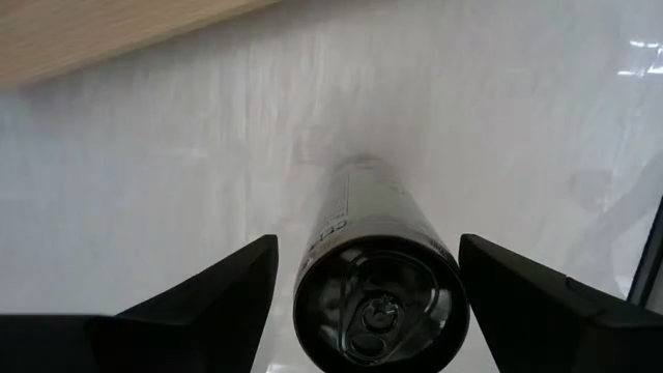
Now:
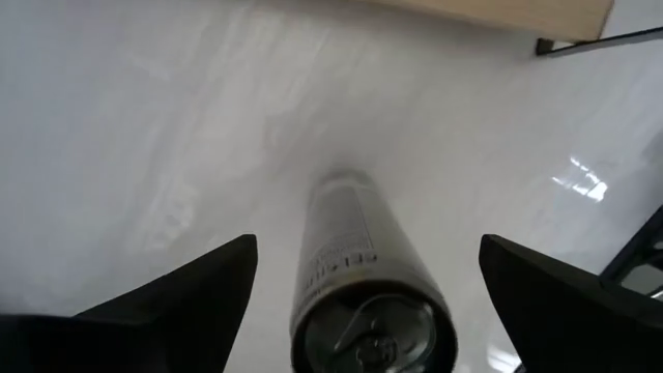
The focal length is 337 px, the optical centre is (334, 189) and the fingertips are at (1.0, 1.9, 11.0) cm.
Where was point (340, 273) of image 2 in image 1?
[316, 249]
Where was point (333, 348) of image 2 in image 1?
[334, 318]
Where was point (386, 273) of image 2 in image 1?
[356, 232]
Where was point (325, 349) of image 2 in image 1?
[327, 320]
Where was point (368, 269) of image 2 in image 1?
[338, 236]
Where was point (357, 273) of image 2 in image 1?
[329, 242]
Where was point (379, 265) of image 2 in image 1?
[349, 228]
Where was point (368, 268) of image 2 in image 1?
[338, 235]
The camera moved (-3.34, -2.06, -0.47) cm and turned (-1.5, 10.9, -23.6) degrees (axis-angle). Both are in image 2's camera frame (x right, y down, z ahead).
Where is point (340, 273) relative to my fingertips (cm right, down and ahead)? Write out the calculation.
Match in image 1: (316, 249)
Lens distortion: small
With the camera's turn undone = (316, 249) rotated by (1.5, -10.9, 23.6) degrees = (230, 216)
Parallax in x = 230 - 340 = -110 px
Pixels from centre = 230 - 334 = -104 px
Depth = (focal length * move right - pixels from centre * move ahead) / parallax = (337 * (-3.34) - (-104) * (-0.47)) / (-110) = (-1125.58 - 48.88) / (-110) = -1174.46 / (-110) = 10.7 cm
Right of the camera = (x - centre x) * depth / focal length = (340 - 334) * 10.7 / 337 = 0.2 cm
Down from the camera = (y - centre y) * depth / focal length = (273 - 189) * 10.7 / 337 = 2.7 cm
Offset = (right, down, depth) - fingertips = (0.2, 2.7, 10.7) - (1.0, 1.9, 11.0) = (-0.8, 0.8, -0.3) cm
Between the fingers? yes
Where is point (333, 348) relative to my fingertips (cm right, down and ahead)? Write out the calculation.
Match in image 1: (334, 318)
Lens distortion: small
With the camera's turn undone = (334, 318) rotated by (1.5, -10.9, 23.6) degrees = (220, 288)
Parallax in x = 220 - 333 = -113 px
Pixels from centre = 220 - 334 = -114 px
Depth = (focal length * move right - pixels from centre * move ahead) / parallax = (337 * (-3.34) - (-114) * (-0.47)) / (-113) = (-1125.58 - 53.58) / (-113) = -1179.16 / (-113) = 10.4 cm
Right of the camera = (x - centre x) * depth / focal length = (333 - 334) * 10.4 / 337 = 0.0 cm
Down from the camera = (y - centre y) * depth / focal length = (348 - 189) * 10.4 / 337 = 4.9 cm
Offset = (right, down, depth) - fingertips = (0.0, 4.9, 10.4) - (1.0, 1.9, 11.0) = (-1.0, 3.0, -0.6) cm
Between the fingers? no
